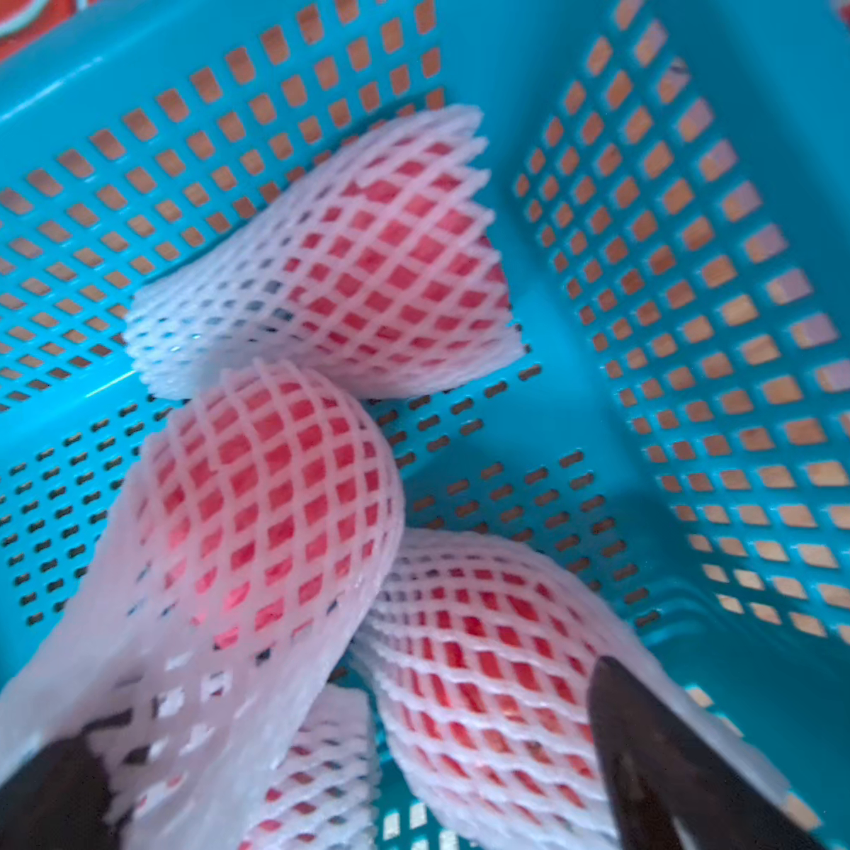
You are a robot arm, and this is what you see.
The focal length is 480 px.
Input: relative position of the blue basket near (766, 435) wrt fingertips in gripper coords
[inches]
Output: right by 4.0 inches, up by 1.1 inches and forward by 1.9 inches
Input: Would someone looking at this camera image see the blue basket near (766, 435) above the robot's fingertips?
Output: yes
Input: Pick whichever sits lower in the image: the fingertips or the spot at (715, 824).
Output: the spot at (715, 824)
